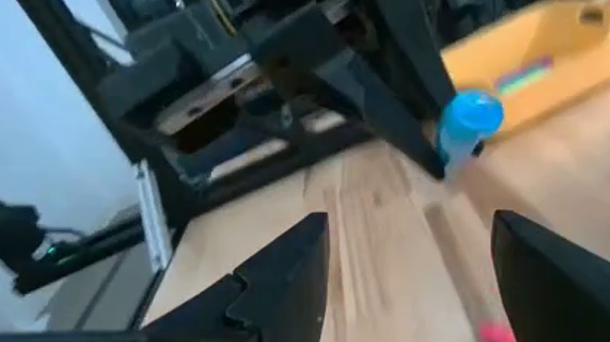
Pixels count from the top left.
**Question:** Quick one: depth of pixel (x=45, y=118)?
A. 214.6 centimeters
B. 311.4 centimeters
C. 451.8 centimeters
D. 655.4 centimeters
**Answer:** B.

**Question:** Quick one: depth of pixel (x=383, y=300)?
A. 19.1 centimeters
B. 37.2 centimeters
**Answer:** B.

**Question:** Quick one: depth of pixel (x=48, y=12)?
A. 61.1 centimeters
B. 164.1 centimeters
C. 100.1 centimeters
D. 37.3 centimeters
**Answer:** A.

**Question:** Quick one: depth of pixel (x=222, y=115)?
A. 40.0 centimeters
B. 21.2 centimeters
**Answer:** B.

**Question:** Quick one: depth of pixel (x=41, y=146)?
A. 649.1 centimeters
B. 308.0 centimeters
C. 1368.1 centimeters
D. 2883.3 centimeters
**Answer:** B.

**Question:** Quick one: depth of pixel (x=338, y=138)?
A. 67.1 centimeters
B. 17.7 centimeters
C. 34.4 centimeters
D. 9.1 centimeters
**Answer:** A.

